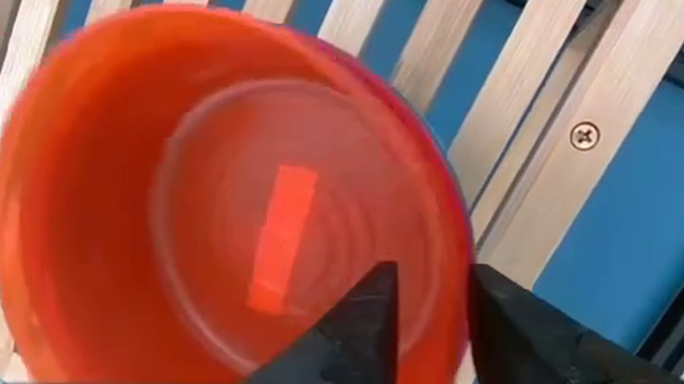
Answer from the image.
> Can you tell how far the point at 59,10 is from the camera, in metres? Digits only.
0.199
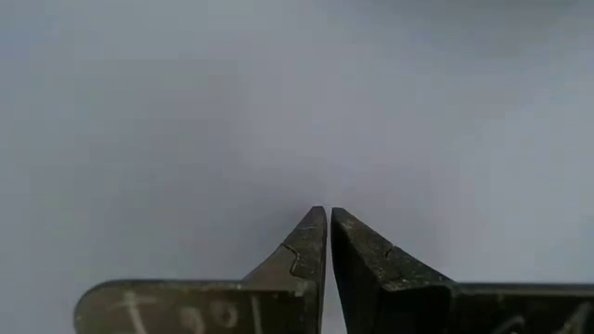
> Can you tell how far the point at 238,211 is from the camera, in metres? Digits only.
0.120
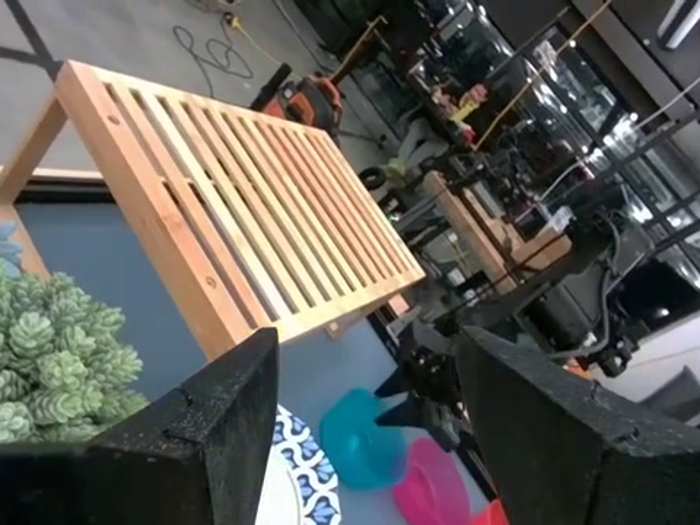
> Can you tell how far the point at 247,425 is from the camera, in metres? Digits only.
0.074
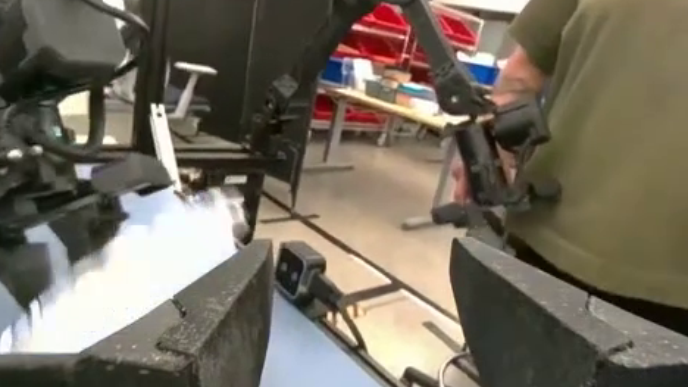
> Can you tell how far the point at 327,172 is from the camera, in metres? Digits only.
4.509
